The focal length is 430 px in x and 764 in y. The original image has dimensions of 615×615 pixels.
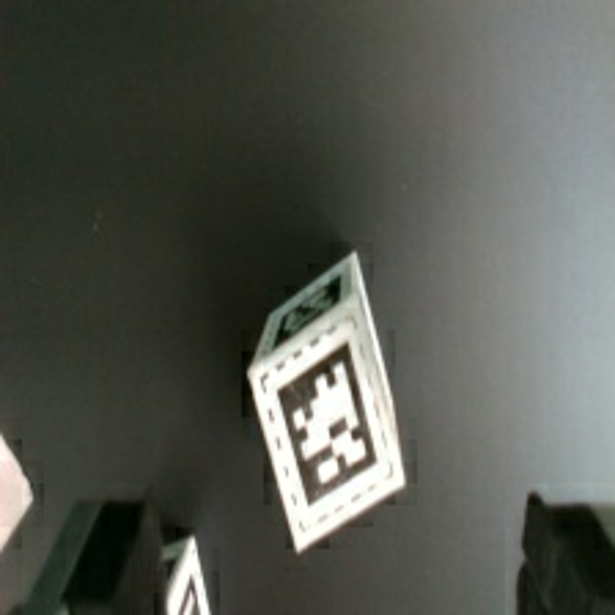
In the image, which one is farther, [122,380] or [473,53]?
[122,380]

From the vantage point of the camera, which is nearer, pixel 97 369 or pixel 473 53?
pixel 473 53

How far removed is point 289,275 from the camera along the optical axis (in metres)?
0.137

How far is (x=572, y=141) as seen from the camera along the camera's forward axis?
124 millimetres

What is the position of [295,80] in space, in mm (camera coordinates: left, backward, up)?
(5, -128, 37)

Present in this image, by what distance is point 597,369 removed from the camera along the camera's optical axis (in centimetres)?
13.3

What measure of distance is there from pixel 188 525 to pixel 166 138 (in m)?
0.075

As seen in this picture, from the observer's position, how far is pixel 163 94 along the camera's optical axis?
13.2 cm

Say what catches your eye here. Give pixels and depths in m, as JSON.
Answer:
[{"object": "block", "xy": [330, 404], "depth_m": 0.110}]

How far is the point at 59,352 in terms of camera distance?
14.7 cm

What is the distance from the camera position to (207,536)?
0.500 ft

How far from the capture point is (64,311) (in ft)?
0.476

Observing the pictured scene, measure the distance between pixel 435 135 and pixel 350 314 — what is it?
0.147ft

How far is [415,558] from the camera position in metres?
0.147

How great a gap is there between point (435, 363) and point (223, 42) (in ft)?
0.279

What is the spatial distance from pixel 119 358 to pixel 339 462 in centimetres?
8.0

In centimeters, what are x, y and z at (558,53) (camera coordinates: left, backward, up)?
(-6.9, -12.1, 3.9)
